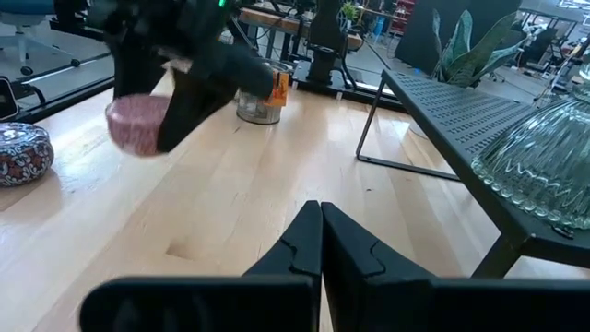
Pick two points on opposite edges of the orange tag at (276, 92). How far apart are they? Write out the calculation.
Physical size ≈ 5.0 cm
Edge pixels: (275, 105), (279, 72)
Size in the image = √((279 − 275)² + (105 − 72)²) = 33 px
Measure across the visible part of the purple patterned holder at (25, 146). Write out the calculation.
Physical size ≈ 5.6 cm
Edge pixels: (26, 124), (26, 183)
Size in the image = 183 − 124 = 59 px
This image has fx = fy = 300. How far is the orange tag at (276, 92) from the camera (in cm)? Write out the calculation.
Distance = focal length × physical size ÷ size in the image = 300 × 5.0 ÷ 33 = 45.5 cm
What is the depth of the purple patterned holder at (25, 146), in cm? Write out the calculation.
Distance = focal length × physical size ÷ size in the image = 300 × 5.6 ÷ 59 = 28.5 cm
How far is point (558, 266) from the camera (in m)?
0.341
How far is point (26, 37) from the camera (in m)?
2.292
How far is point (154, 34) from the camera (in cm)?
25.5
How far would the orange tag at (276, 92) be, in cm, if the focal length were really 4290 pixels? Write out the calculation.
Distance = focal length × physical size ÷ size in the image = 4290 × 5.0 ÷ 33 = 650.0 cm
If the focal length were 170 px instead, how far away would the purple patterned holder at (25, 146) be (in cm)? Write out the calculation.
Distance = focal length × physical size ÷ size in the image = 170 × 5.6 ÷ 59 = 16.1 cm
